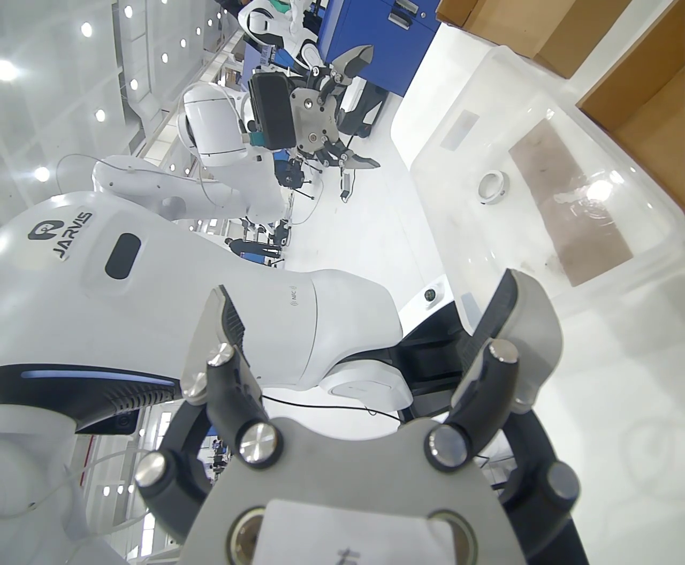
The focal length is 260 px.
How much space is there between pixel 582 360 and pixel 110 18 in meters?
5.653

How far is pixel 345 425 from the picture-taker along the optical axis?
188.8 centimetres

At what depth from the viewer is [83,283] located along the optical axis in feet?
0.785

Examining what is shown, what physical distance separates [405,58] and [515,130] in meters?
1.236

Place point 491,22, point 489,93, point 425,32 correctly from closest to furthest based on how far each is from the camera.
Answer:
point 489,93
point 491,22
point 425,32

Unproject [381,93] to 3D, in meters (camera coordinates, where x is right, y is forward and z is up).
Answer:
(0.247, 2.093, 1.474)

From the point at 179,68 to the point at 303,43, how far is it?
4455 millimetres

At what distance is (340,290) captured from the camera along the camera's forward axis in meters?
0.487

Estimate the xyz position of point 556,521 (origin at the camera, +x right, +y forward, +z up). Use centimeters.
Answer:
(4.4, 5.1, -5.5)

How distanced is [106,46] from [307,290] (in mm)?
5199

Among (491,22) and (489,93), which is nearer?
(489,93)

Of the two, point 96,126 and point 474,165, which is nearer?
point 474,165

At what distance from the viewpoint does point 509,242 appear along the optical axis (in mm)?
355

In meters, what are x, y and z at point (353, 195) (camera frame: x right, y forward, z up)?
(0.026, 2.536, 0.757)

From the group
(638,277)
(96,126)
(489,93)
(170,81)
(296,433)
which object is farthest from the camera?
(170,81)

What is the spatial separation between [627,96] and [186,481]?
1.336ft

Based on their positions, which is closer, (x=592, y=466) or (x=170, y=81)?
(x=592, y=466)

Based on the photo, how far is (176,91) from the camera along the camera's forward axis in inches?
188.85

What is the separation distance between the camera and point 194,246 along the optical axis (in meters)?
0.374

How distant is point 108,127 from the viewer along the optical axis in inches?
136.28

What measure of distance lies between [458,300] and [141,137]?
6.057m

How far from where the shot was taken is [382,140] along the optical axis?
7.169ft

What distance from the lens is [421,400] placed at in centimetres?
91.5
